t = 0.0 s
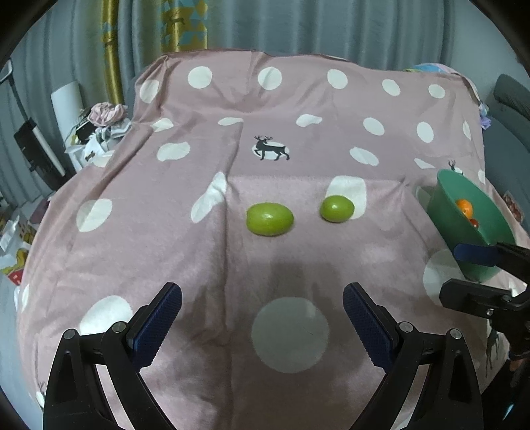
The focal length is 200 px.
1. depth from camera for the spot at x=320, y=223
Roughly 9.6 in
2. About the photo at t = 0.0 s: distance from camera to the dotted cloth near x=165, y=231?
Roughly 8.8 in
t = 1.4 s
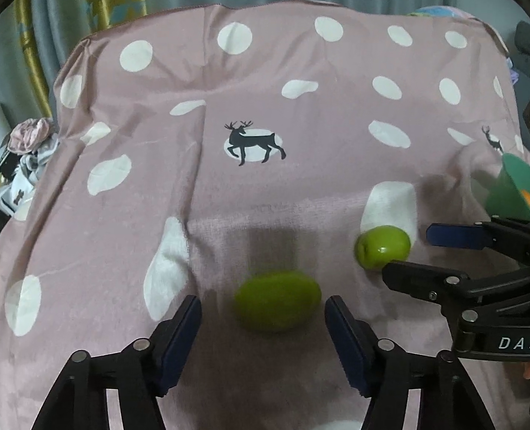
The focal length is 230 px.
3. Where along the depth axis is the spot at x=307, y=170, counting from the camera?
Roughly 8.9 in
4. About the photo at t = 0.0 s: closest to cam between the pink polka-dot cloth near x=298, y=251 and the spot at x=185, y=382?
The spot at x=185, y=382
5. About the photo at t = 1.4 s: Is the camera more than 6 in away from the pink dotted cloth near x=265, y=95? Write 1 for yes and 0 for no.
1
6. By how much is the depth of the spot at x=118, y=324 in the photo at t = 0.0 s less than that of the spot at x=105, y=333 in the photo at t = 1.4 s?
2.4 in
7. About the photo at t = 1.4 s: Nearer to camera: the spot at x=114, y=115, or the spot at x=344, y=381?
The spot at x=344, y=381
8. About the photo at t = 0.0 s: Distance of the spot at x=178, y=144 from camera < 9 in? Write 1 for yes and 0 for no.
0
